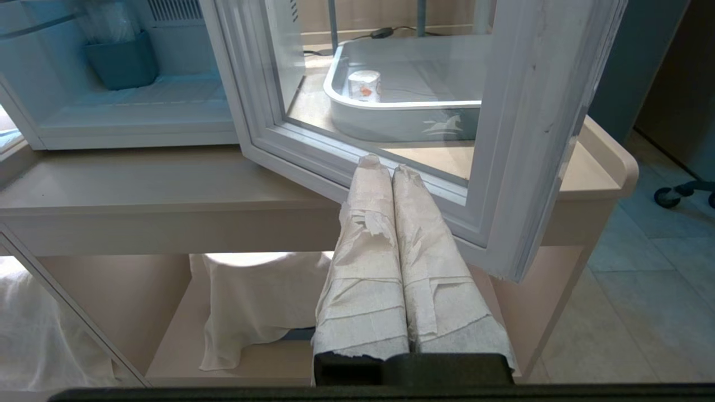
Judging by depth only, is the spot at column 554, row 88 nearer to the viewer than the open door located at column 519, row 139? Format: JSON -> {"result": true}
Which object lies further away from the lens, the tray located at column 403, row 120 or the spot at column 532, row 356? Format: JSON -> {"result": "spot at column 532, row 356"}
What's the depth of the spot at column 305, row 244 in this frame (cm)? Format: JSON -> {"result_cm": 50.4}
How far into the scene is the spot at column 69, row 89, counting from the camera (cm)? Format: JSON -> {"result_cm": 57.3}
Is the spot at column 557, row 223 out past 100 cm from the camera? Format: JSON -> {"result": false}
Is the spot at column 591, row 194 located more distant from the camera compared to the spot at column 29, row 305? Format: JSON -> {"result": false}
